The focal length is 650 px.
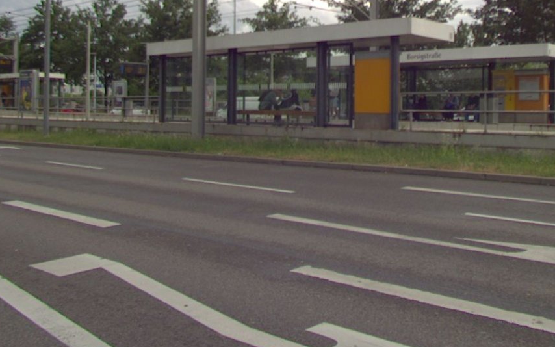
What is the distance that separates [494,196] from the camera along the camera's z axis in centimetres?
957

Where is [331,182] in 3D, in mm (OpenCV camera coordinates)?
(958, 158, 11605)

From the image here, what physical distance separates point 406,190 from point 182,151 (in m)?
8.94

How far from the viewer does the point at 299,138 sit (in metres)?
17.9

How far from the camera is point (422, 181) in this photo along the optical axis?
11471 mm

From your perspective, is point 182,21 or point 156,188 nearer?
point 156,188

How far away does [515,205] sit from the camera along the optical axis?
875 centimetres

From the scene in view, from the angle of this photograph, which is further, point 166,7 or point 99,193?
point 166,7

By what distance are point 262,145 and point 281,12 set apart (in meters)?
37.4

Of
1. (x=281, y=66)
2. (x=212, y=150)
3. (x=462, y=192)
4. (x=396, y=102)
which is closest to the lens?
(x=462, y=192)

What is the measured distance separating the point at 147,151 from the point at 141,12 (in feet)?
141

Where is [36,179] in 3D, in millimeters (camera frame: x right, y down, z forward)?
(-4756, 91, 13185)

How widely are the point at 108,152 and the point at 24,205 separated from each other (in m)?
10.2

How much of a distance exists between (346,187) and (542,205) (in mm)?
3215

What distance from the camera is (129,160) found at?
17.4m

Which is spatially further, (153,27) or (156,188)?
(153,27)

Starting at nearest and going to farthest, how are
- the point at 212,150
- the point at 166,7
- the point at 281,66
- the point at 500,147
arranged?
the point at 500,147 → the point at 212,150 → the point at 281,66 → the point at 166,7

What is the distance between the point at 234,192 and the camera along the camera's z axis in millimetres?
10767

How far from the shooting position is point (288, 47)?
18644mm

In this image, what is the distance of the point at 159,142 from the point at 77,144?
4.49 meters

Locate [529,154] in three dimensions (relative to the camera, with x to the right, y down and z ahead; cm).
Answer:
(484, -35, 1227)

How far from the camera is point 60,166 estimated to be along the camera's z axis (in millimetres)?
16220

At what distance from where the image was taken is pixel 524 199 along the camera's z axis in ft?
30.4
